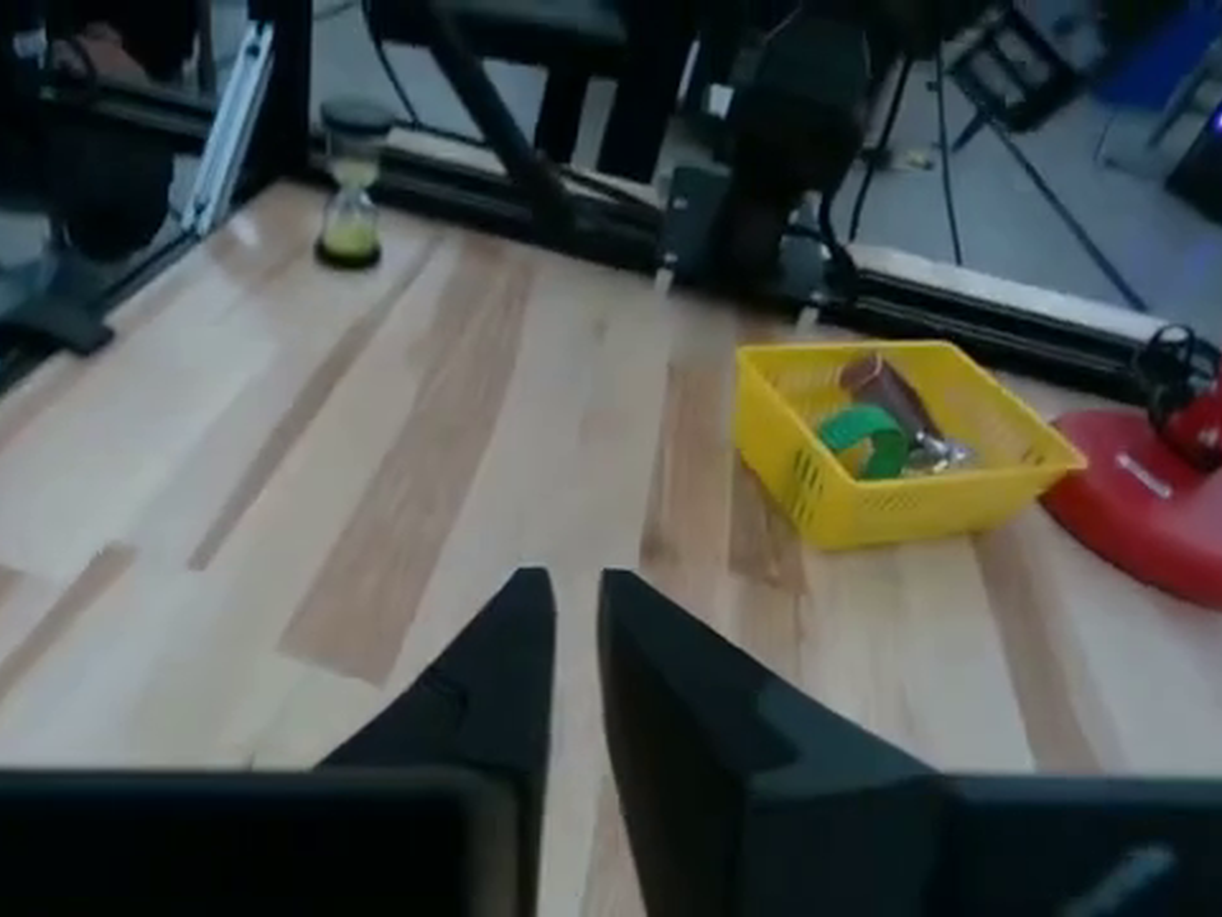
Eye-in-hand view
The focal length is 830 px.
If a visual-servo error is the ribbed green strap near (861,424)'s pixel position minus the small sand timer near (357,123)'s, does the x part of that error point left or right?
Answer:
Right
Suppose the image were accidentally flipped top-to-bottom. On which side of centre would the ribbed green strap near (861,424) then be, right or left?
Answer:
Right
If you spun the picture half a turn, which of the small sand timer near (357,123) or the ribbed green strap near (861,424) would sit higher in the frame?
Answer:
The ribbed green strap
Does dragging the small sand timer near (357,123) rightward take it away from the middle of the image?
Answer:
No
